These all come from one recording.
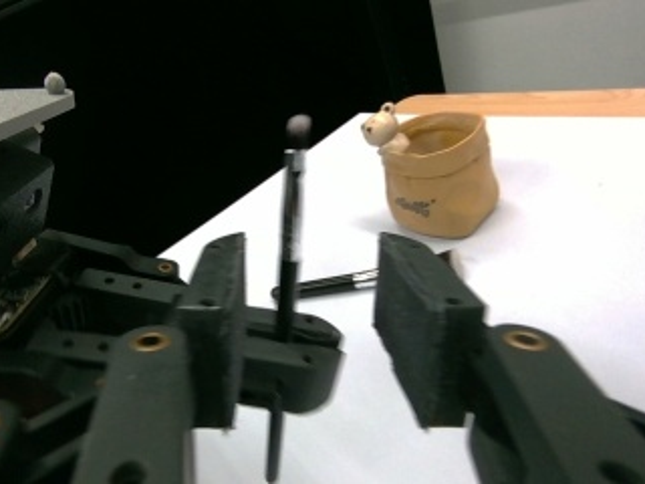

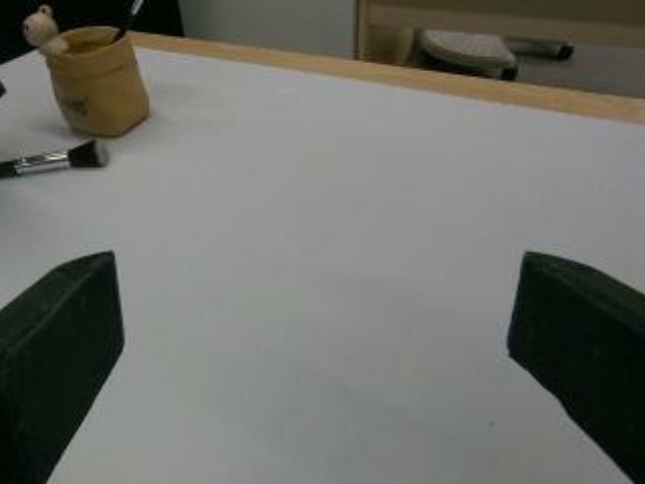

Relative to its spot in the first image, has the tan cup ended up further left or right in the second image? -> Left.
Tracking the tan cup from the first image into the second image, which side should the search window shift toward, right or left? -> Left.
